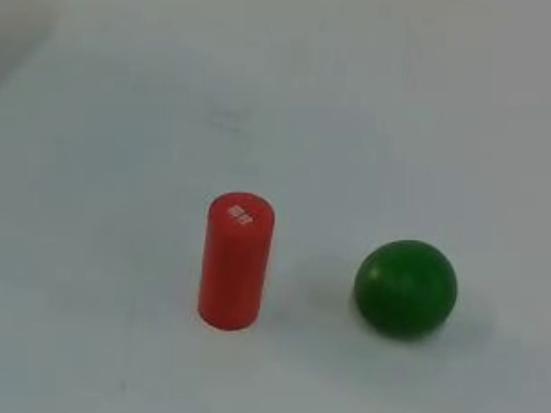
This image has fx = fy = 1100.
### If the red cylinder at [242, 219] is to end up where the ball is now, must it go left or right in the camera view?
right

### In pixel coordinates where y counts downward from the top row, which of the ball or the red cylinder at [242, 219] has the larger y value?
the ball

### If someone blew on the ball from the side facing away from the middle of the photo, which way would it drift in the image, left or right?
left

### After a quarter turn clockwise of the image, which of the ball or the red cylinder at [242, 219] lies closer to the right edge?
the red cylinder

